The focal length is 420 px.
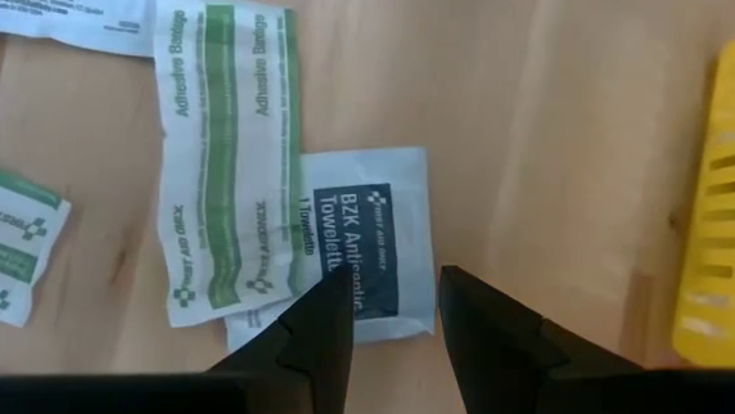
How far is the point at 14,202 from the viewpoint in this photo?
0.103 metres

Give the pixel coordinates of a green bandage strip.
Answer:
[229,158]

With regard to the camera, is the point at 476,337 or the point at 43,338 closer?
the point at 476,337

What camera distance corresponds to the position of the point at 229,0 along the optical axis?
4.23 inches

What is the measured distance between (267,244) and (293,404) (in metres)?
0.062

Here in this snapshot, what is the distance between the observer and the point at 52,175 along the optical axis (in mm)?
104

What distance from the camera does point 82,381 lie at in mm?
34

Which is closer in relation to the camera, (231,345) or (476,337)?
(476,337)

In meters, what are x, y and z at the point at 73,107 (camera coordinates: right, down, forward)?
(-0.075, -0.026, 0.105)

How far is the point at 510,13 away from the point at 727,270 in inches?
3.38

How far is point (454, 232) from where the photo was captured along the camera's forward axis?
11.4cm

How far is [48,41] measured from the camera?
0.344 feet

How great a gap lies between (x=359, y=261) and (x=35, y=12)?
0.340 feet

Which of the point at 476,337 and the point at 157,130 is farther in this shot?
the point at 157,130

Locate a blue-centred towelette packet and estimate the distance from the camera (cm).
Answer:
(375,241), 11.1 cm

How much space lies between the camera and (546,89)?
117 mm

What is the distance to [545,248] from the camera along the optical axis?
117 mm

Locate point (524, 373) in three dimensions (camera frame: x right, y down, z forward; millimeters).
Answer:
(23, 25, 61)
